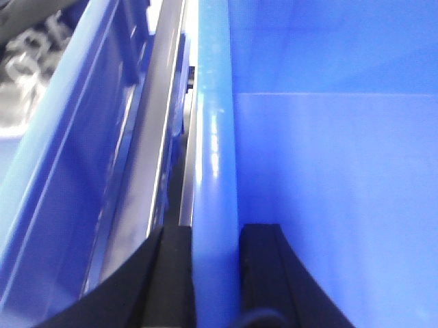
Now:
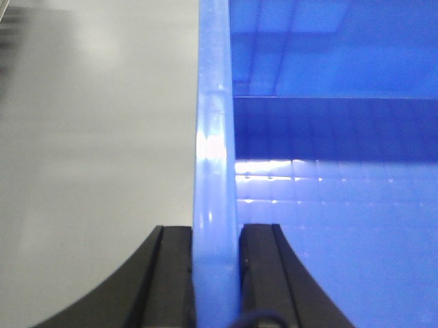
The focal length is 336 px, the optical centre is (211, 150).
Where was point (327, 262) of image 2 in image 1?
[351, 257]
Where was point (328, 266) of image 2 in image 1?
[352, 260]
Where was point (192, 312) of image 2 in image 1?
on the gripper
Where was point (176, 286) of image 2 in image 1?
on the gripper
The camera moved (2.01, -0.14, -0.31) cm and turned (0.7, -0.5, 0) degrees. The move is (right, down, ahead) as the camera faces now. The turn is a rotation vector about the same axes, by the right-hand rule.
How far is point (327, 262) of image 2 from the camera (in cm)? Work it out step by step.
Same point in image 1: (351, 257)
Lens distortion: small
Without the rotation = (351, 257) rotated by (-0.7, 0.5, 0) degrees = (355, 262)
Disparity in x = 355 − 327 = 28 px
Pixels from centre = 355 − 211 = 144 px
Depth = (focal length × move right − pixels from centre × move ahead) ÷ disparity = (336 × 2.01 − 144 × (-0.31)) ÷ 28 = (675.36 − (-44.64)) ÷ 28 = 720 ÷ 28 = 25.7 cm
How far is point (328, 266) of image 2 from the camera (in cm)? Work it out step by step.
Same point in image 1: (352, 260)
Lens distortion: small
Without the rotation = (352, 260) rotated by (-0.7, 0.5, 0) degrees = (356, 265)
Disparity in x = 356 − 328 = 28 px
Pixels from centre = 356 − 211 = 145 px
Depth = (focal length × move right − pixels from centre × move ahead) ÷ disparity = (336 × 2.01 − 145 × (-0.31)) ÷ 28 = (675.36 − (-44.95)) ÷ 28 = 720.31 ÷ 28 = 25.7 cm
